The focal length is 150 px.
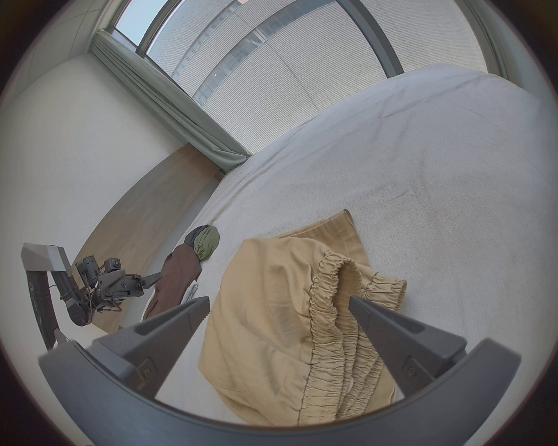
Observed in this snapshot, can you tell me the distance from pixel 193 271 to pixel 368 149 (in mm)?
563

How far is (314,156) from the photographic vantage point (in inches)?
16.08

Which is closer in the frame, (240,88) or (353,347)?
(353,347)

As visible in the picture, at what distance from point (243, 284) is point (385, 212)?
0.216 metres

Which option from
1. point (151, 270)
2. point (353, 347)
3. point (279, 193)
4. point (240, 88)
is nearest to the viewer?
point (353, 347)

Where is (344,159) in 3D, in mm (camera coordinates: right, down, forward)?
(148, -143, 303)

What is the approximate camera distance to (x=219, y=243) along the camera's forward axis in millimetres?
453

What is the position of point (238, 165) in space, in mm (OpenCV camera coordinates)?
(-332, -490, 1207)

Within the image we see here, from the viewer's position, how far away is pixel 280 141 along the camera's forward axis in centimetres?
87.9

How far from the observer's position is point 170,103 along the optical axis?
842mm

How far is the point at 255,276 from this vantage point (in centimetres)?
20.1

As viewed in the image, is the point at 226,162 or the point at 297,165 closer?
the point at 297,165

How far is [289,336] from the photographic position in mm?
125

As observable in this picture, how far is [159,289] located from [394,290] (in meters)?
0.633

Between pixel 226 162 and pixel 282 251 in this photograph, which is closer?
pixel 282 251

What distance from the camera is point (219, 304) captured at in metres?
0.204

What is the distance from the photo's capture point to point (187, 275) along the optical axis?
15.93 inches

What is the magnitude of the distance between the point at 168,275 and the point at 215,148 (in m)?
1.053

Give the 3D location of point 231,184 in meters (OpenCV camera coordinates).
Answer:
(-0.269, -0.230, 0.846)

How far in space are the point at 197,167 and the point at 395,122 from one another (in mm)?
1338

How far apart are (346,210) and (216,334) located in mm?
249

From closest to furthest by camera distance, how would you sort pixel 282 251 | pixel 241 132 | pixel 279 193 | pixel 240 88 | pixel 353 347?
pixel 353 347
pixel 282 251
pixel 279 193
pixel 240 88
pixel 241 132

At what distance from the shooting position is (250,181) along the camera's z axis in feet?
2.081
